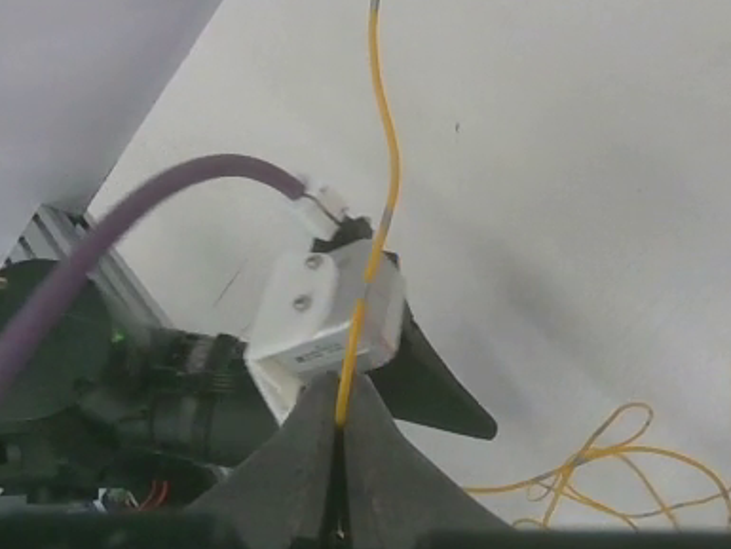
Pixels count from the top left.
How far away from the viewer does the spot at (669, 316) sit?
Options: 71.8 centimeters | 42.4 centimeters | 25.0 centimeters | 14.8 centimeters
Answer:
42.4 centimeters
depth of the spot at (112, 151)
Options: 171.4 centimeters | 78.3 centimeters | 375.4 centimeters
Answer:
78.3 centimeters
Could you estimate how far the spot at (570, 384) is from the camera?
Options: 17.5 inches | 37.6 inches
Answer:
17.5 inches
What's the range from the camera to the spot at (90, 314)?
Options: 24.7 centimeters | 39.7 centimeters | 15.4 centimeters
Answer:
24.7 centimeters
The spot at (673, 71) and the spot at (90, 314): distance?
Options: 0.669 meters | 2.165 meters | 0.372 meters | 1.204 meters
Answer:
0.372 meters
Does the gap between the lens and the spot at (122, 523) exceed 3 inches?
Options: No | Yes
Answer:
No
